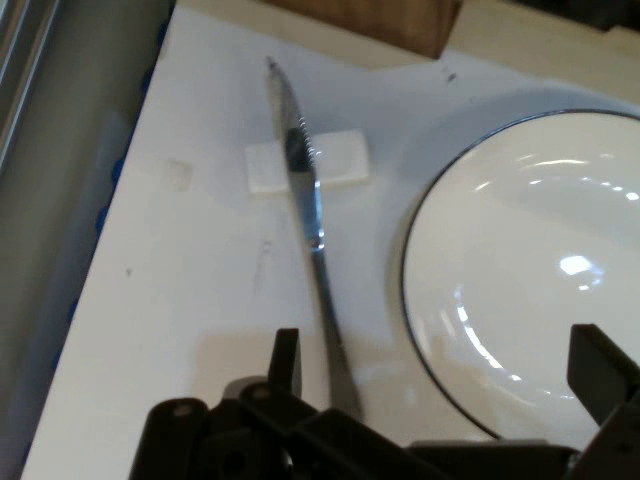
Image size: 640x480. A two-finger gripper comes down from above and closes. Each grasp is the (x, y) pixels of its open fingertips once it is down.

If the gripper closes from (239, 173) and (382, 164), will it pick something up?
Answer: Yes

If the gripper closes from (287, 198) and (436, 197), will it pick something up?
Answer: No

